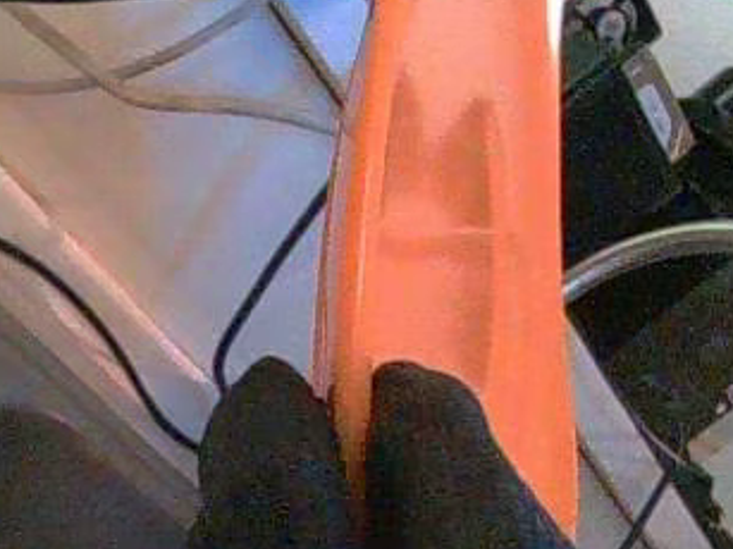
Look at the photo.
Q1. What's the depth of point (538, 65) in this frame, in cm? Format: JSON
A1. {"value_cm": 21.1}

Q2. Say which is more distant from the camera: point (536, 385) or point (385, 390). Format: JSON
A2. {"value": "point (536, 385)"}

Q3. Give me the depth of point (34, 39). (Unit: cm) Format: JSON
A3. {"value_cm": 48.8}

